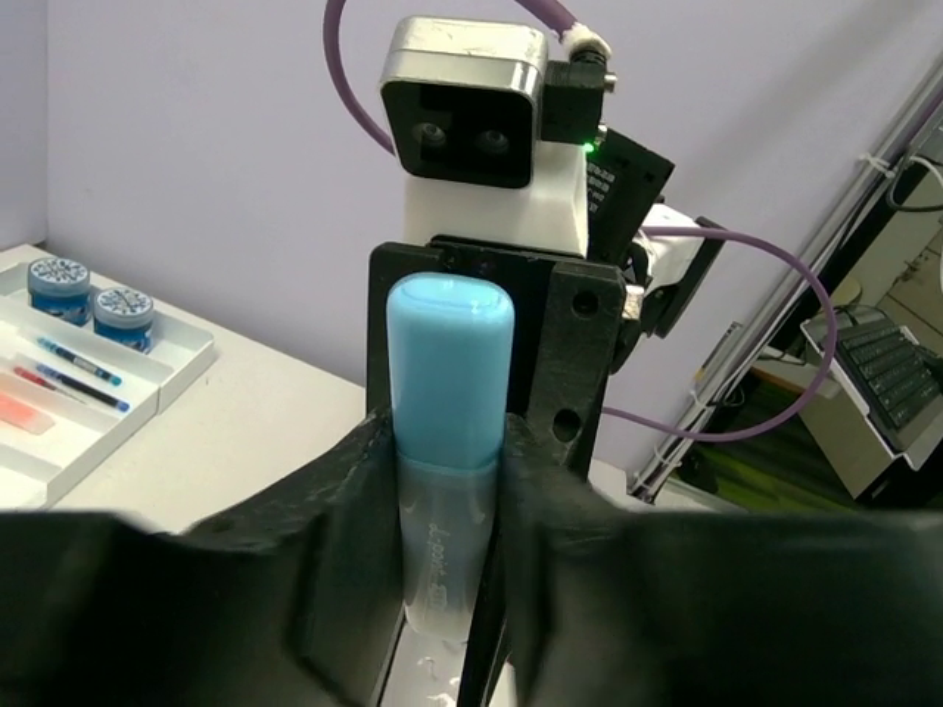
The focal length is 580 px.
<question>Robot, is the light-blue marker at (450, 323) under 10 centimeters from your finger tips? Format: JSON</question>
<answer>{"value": true}</answer>
